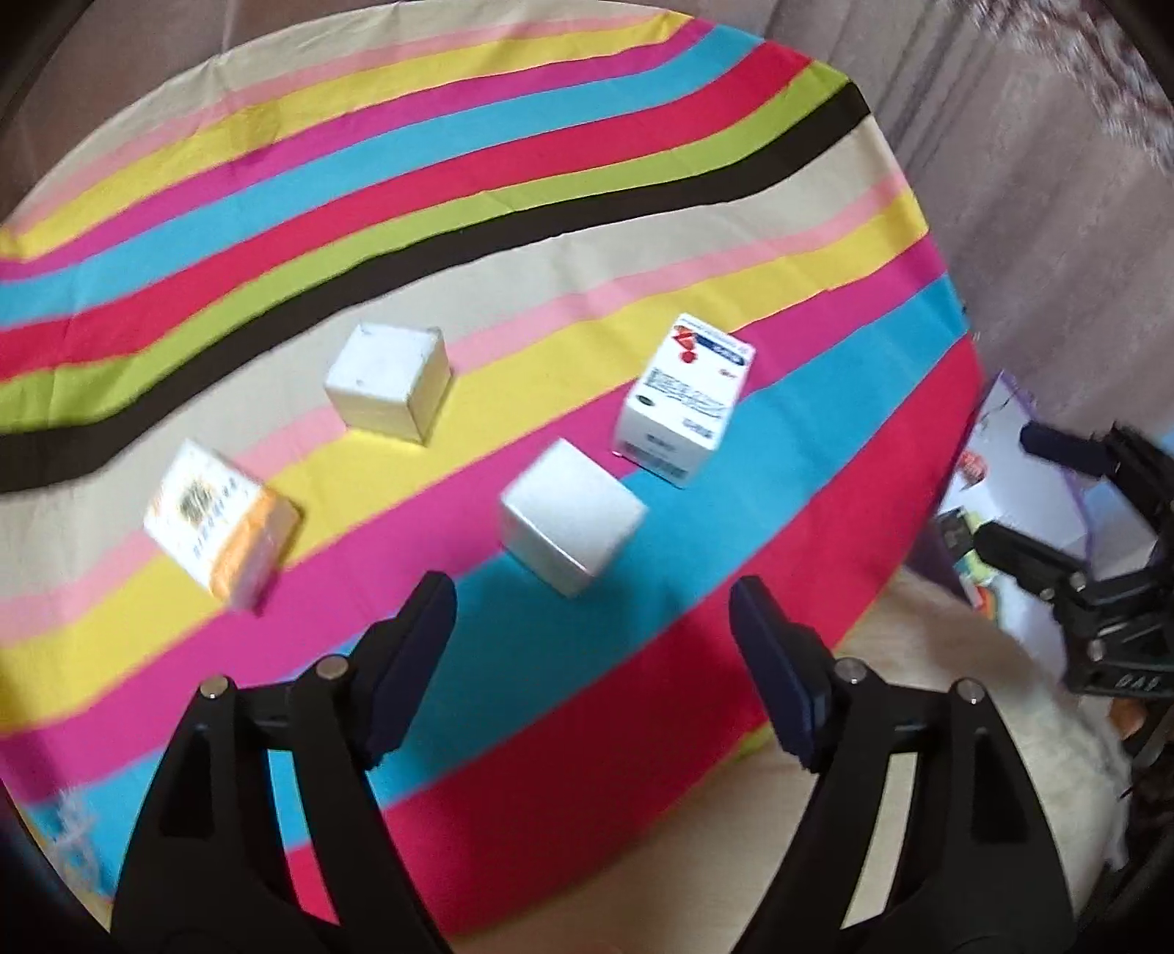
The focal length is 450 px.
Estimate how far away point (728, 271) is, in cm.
29.7
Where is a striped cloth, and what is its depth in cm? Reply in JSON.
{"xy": [540, 180], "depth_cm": 32.2}
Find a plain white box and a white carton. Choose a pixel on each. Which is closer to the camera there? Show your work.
Plain white box: pixel (569, 514), depth: about 14.6 cm
White carton: pixel (674, 415), depth: about 17.8 cm
Compare the depths: 14.6 < 17.8
Closer: plain white box
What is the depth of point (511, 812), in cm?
13.1
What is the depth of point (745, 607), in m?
0.10
